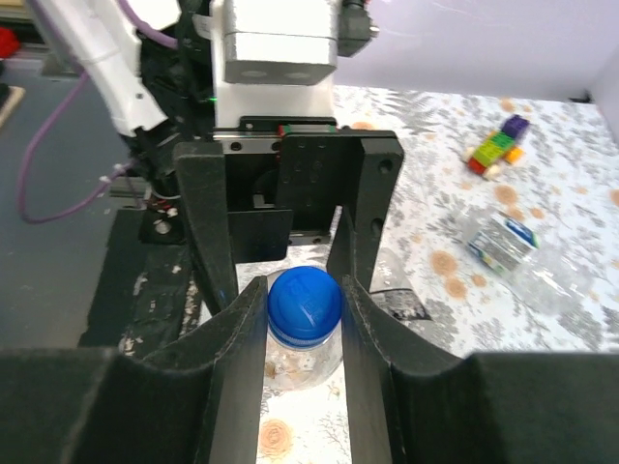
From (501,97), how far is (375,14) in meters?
0.30

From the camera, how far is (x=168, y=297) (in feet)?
1.68

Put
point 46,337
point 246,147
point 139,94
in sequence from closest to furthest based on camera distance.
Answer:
point 246,147 → point 139,94 → point 46,337

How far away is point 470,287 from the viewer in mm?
537

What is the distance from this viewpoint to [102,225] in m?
0.56

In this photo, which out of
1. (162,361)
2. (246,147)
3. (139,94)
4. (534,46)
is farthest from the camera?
(534,46)

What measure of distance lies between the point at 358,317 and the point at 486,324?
479 millimetres

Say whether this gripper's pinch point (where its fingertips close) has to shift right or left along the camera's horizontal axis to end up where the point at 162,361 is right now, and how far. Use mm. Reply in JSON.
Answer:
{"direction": "left", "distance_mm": 25}

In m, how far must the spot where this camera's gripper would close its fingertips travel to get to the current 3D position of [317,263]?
0.39

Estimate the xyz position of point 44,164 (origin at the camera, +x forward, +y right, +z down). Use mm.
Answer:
(603, -427, -115)

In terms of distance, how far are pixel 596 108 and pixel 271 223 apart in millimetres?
831

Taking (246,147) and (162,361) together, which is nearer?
(162,361)

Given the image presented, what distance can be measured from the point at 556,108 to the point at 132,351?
85.5 cm

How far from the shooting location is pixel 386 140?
0.19 metres

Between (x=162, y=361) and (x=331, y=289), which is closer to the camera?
(x=162, y=361)

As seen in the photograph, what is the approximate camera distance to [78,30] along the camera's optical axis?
0.38 meters

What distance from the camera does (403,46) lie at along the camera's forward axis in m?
0.72

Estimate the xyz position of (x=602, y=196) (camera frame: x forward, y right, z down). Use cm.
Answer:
(63.5, 49.4, -6.7)

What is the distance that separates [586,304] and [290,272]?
1.841 ft

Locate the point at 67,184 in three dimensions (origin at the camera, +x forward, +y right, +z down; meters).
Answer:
(0.588, -0.379, -0.081)

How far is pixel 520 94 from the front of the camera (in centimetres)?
81.0

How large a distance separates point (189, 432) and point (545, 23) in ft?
2.84

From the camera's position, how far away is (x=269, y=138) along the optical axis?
18.6 cm

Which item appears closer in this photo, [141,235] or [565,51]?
[141,235]

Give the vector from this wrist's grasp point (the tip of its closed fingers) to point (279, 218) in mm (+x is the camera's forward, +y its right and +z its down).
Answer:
(70, -16, -29)

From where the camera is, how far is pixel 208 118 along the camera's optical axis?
27.9 centimetres

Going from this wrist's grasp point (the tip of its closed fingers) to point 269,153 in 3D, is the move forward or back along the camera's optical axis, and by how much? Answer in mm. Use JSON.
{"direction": "forward", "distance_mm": 41}
